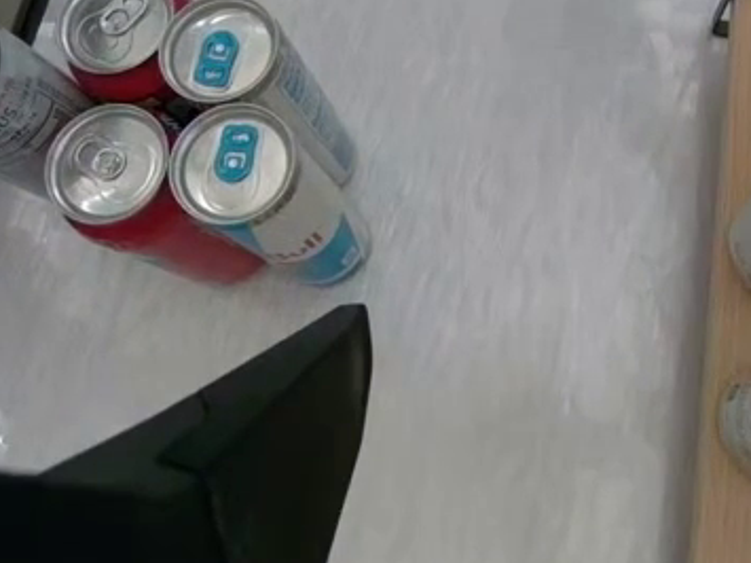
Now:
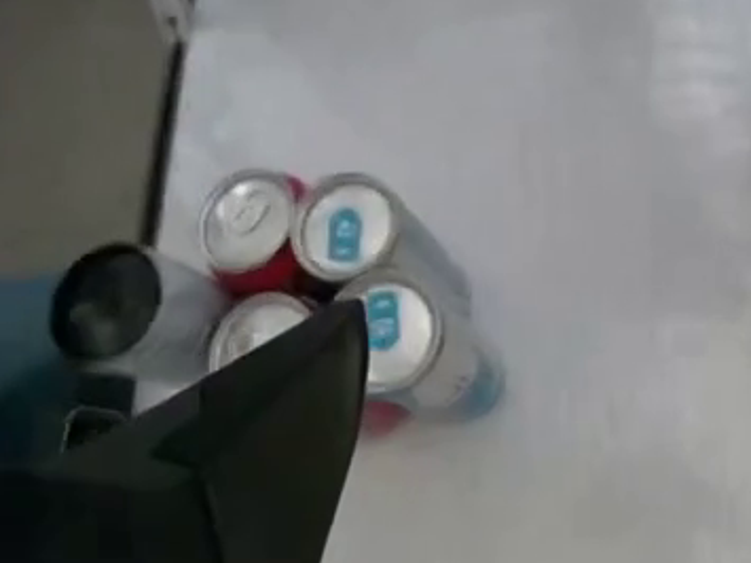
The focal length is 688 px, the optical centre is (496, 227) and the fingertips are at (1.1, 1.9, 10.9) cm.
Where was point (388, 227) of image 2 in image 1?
[266, 60]
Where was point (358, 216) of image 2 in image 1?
[236, 42]
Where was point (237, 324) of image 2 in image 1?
[87, 129]
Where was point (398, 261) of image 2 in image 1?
[269, 98]
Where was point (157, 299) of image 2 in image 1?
out of view
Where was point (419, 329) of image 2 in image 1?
[273, 170]
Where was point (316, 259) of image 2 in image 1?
[181, 76]
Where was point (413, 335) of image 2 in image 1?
[265, 175]
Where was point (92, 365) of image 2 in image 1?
out of view
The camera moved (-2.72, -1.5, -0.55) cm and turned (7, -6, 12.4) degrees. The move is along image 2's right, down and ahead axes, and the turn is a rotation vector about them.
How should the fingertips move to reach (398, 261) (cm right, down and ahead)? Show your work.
Match in image 1: (269, 98)
Lens distortion: small
Corrected for the turn = (269, 98) rotated by (-7, 6, -12.4) degrees = (336, 227)
Disparity in x = 336 - 398 = -62 px
Pixels from centre = 336 - 496 = -160 px
Depth = (focal length * move right - pixels from centre * move ahead) / disparity = (688 * (-2.72) - (-160) * (-0.55)) / (-62) = (-1871.36 - 88) / (-62) = -1959.36 / (-62) = 31.6 cm
Right of the camera = (x - centre x) * depth / focal length = (398 - 496) * 31.6 / 688 = -4.5 cm
Down from the camera = (y - centre y) * depth / focal length = (261 - 227) * 31.6 / 688 = 1.6 cm
Offset = (right, down, depth) - fingertips = (-4.5, 1.6, 31.6) - (1.1, 1.9, 10.9) = (-5.6, -0.3, 20.7) cm
Between the fingers? no
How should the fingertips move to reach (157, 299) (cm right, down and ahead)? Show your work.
Match in image 1: out of view, so can't triangulate
Depth by eye ≈ 29.4 cm
Right of the camera = (x - centre x) * depth / focal length = (157 - 496) * 29.4 / 688 = -14.5 cm
Down from the camera = (y - centre y) * depth / focal length = (299 - 227) * 29.4 / 688 = 3.1 cm
Offset = (right, down, depth) - fingertips = (-14.5, 3.1, 29.4) - (1.1, 1.9, 10.9) = (-15.6, 1.2, 18.5) cm
Between the fingers? no
